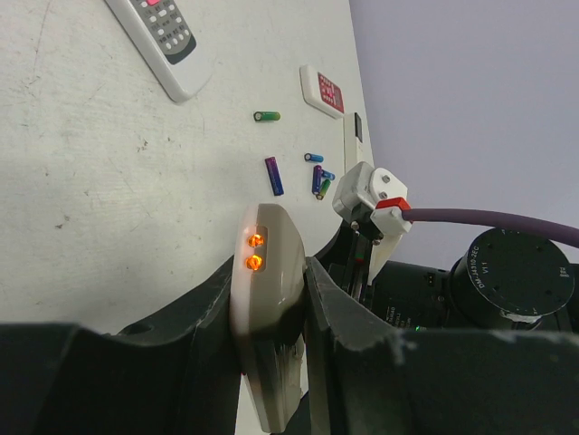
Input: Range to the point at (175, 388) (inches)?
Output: It's about 2.2 in away.
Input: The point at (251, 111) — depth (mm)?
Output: Approximately 377 mm.
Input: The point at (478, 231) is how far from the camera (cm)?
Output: Roughly 73.0 cm from the viewpoint.
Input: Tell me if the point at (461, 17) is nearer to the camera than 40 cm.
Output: no
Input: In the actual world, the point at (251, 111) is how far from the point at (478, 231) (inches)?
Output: ~22.6 in
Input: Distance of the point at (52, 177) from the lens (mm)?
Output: The point at (52, 177) sits about 192 mm away.
